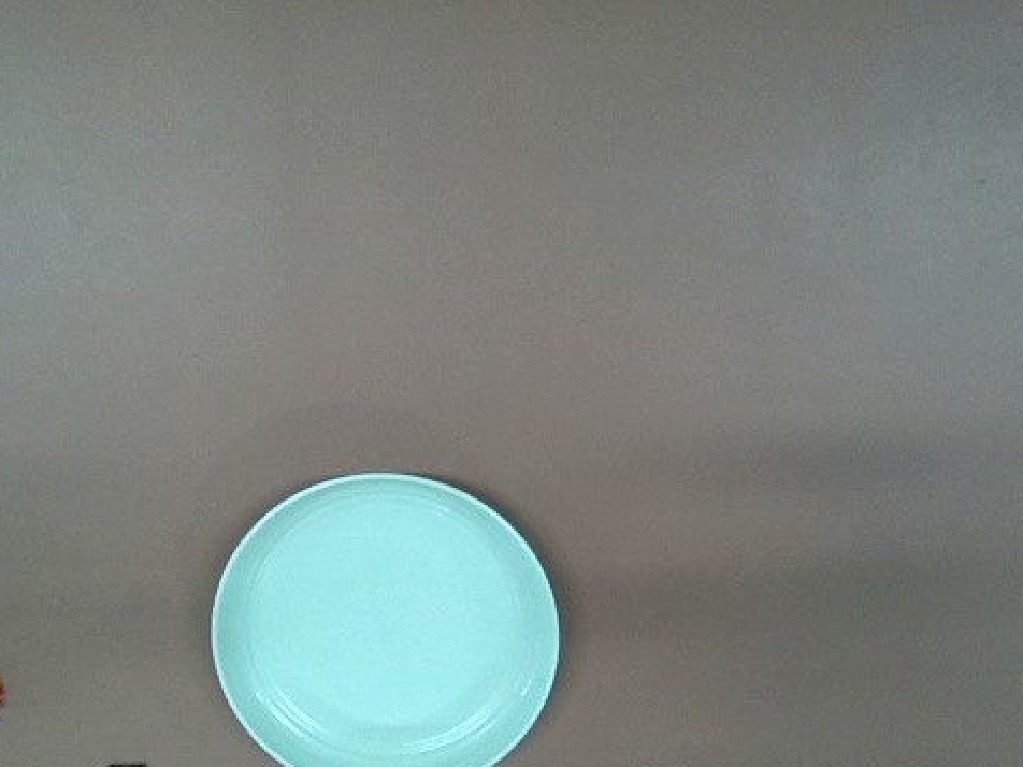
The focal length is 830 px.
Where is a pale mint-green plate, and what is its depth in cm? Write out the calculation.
Position in the image: (387, 634)
Endpoints: (213, 634), (557, 634)
Apparent size = 557 - 213 = 344 px
Real size ≈ 19.8 cm
Depth = focal length × real size / apparent size = 830 × 19.8 / 344 = 47.8 cm
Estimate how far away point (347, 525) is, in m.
0.478
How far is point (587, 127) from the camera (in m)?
0.435
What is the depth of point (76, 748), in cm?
52.0
